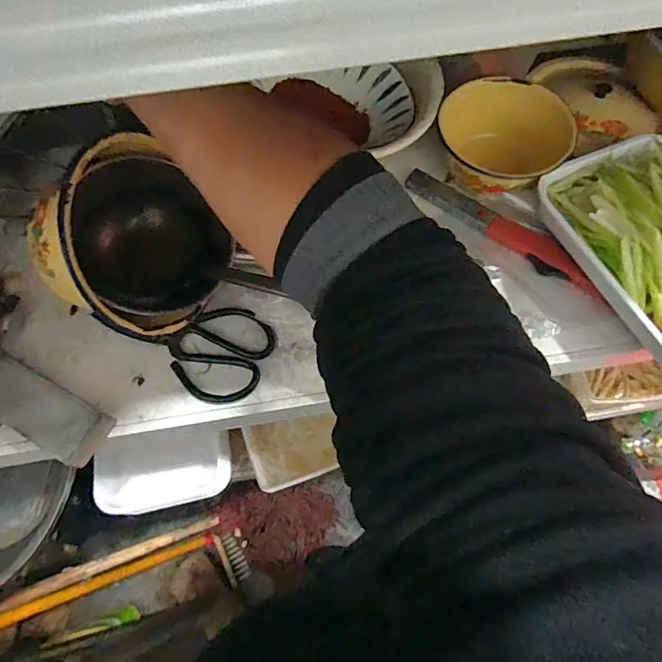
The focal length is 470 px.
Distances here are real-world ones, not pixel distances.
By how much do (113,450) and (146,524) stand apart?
796 millimetres

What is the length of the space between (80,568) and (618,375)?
3.702 feet

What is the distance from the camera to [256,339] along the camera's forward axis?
501 mm

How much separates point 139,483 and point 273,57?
2.697ft

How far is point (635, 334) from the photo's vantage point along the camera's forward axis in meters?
0.460

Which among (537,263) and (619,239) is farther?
(537,263)

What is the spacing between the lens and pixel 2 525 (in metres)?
0.846

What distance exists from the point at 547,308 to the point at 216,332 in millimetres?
354

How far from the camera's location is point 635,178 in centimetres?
47.9

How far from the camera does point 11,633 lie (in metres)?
1.254

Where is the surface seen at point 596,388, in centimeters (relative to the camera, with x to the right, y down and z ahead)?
(47.1, 10.2, 81.8)

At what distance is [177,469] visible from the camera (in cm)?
82.2

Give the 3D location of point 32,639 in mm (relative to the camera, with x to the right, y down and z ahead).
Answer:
(-766, 791, 1285)

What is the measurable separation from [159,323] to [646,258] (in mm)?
478

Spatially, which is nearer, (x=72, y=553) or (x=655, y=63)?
(x=655, y=63)

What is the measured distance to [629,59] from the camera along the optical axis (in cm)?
55.6

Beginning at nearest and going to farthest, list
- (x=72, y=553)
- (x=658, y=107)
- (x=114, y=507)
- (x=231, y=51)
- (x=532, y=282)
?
(x=231, y=51) → (x=532, y=282) → (x=658, y=107) → (x=114, y=507) → (x=72, y=553)

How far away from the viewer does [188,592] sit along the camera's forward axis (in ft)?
4.373

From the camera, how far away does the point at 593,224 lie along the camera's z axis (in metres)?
0.460

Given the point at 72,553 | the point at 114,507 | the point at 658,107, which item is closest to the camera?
the point at 658,107

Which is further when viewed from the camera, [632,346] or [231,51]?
[632,346]

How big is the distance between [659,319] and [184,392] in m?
0.477

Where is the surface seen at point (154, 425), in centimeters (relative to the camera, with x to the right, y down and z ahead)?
(-17.6, 9.4, 48.5)
